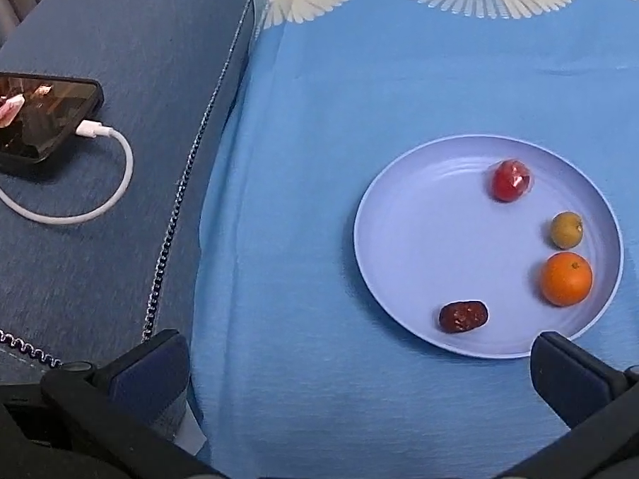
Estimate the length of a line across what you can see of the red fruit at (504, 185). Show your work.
Actual size ≈ 3.5 cm
Endpoints: (493, 197), (524, 166)
Size in pixels = √((524 - 493)² + (197 - 166)²) = 44 px
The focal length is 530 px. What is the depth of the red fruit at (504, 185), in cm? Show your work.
Depth = focal length · actual size / size in pixels = 530 · 3.5 / 44 = 42.2 cm
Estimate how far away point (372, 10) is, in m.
0.609
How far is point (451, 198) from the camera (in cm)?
41.4
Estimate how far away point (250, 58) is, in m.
0.563
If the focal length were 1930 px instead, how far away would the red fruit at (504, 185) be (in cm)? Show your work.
Depth = focal length · actual size / size in pixels = 1930 · 3.5 / 44 = 153.5 cm
